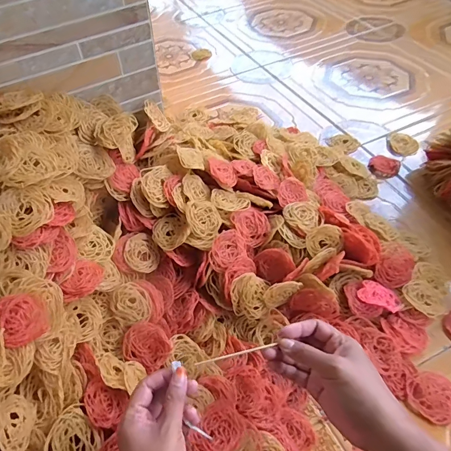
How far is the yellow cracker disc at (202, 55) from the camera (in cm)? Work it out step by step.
Endpoints: (191, 57), (211, 52)
Real size ≈ 6.3 cm
Apparent size = √((211 − 191)² + (57 − 52)²) = 21 px
Focal length ≈ 370 px
Depth = focal length × real size ÷ apparent size = 370 × 6.3 ÷ 21 = 111.0 cm
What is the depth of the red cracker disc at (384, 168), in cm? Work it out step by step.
Endpoints: (367, 166), (400, 166)
Real size ≈ 6.7 cm
Apparent size = 400 − 367 = 33 px
Depth = focal length × real size ÷ apparent size = 370 × 6.7 ÷ 33 = 75.1 cm
